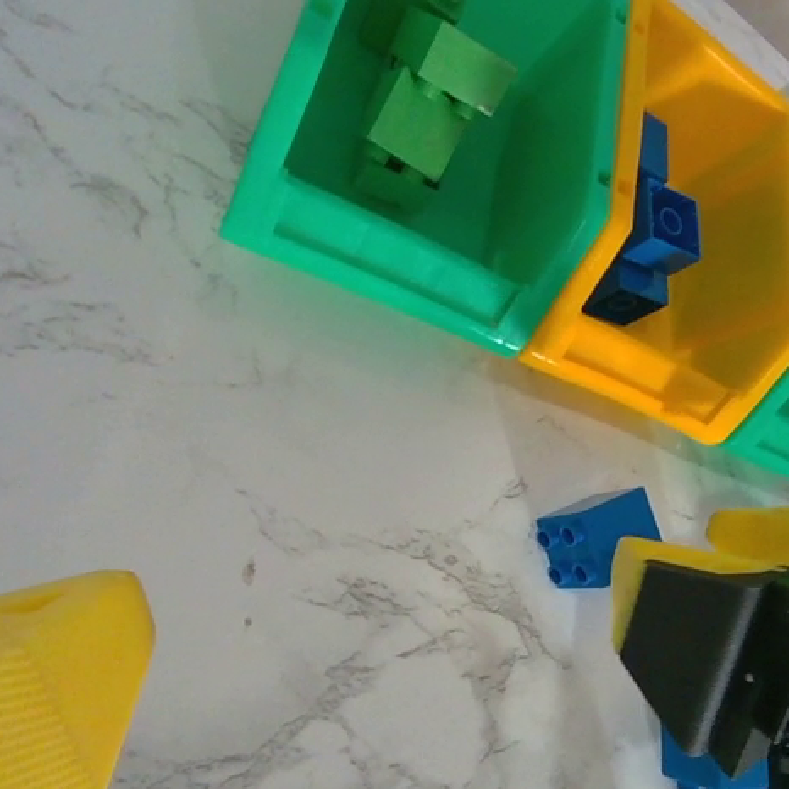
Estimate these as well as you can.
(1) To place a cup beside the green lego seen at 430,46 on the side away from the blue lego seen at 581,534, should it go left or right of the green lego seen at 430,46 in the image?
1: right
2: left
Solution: 2
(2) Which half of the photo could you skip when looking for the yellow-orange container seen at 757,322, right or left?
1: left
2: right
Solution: 1
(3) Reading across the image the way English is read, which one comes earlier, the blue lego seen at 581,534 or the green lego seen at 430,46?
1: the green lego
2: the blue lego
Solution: 1
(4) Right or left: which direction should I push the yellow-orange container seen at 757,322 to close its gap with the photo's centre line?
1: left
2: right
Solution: 1
